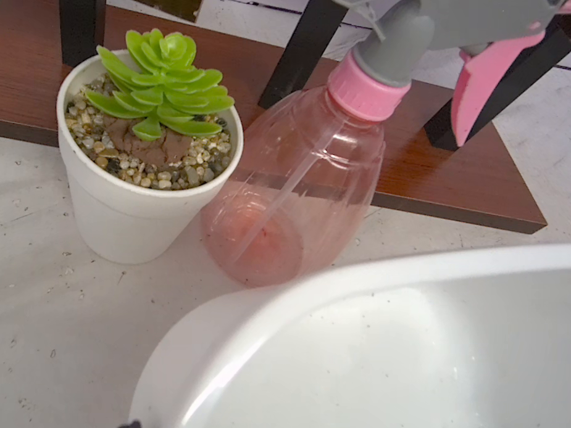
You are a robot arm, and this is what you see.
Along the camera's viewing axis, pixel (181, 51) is 18 cm out.
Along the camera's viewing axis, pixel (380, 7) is 18 cm out.
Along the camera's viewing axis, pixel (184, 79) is 18 cm out.
